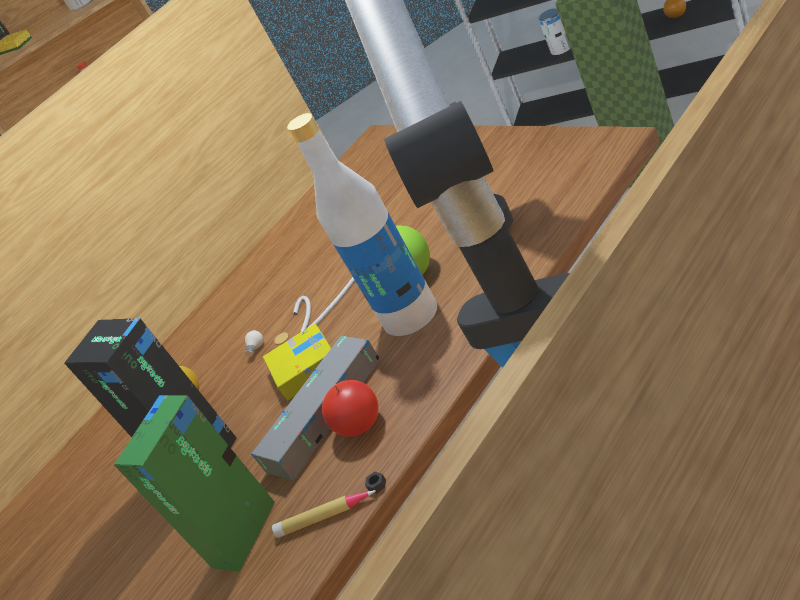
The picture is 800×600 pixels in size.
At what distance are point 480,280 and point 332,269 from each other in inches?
25.17

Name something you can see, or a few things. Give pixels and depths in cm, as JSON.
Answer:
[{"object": "bulb", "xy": [253, 342], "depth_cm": 127.2}, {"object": "marker", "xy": [318, 514], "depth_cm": 98.9}]

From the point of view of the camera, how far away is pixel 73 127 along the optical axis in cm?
143.1

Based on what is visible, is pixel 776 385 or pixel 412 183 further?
pixel 776 385

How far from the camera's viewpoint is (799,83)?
31.98 inches

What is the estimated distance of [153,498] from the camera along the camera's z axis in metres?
0.933

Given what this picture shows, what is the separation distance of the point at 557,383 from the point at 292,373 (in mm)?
613

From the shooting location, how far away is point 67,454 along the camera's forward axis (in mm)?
1295

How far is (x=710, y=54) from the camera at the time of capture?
2825 mm

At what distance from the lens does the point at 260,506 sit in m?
1.027

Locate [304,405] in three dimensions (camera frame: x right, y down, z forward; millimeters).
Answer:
(-112, 123, 1095)

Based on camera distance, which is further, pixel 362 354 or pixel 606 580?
pixel 362 354

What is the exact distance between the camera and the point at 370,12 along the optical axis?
0.758 m

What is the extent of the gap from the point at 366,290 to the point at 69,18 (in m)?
1.959

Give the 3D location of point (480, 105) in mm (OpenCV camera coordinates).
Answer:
(276, -666, 3206)

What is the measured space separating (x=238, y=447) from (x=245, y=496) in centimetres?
14.7

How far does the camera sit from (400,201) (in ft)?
4.654

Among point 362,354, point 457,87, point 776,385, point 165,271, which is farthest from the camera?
point 457,87
